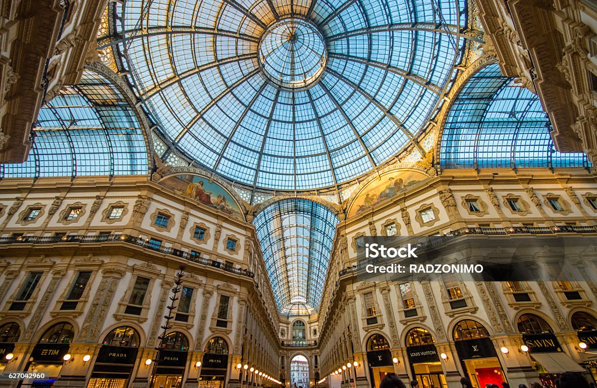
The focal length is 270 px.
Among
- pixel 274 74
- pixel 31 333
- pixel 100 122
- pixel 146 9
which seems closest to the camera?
pixel 31 333

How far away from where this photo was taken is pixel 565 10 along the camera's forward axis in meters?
9.66

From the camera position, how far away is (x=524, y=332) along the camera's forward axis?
68.1 ft

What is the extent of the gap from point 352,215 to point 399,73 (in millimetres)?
18967

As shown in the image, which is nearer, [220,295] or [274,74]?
[220,295]

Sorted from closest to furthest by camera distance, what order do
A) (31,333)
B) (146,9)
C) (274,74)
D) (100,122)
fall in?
(31,333) → (146,9) → (100,122) → (274,74)

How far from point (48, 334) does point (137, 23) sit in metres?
27.9

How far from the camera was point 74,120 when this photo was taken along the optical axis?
29.9 m

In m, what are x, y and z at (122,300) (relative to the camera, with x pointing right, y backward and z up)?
(-14.90, -22.72, -9.02)

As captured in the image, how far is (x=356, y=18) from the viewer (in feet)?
110

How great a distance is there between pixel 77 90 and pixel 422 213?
38514mm

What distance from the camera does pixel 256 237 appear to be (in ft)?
128

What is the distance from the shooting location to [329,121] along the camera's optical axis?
42.5 meters

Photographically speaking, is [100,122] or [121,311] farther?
[100,122]

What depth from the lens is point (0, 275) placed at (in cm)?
2319

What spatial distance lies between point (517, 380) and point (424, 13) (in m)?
32.9

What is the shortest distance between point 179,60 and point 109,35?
857 cm

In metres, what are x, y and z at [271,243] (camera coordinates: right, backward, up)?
(-5.71, -57.66, -10.72)

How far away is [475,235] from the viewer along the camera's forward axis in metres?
24.6

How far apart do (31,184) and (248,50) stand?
30590mm

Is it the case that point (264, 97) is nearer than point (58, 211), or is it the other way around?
point (58, 211)

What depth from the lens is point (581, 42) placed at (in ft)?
31.4

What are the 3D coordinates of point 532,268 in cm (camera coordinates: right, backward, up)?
(2056, -2355, -653)
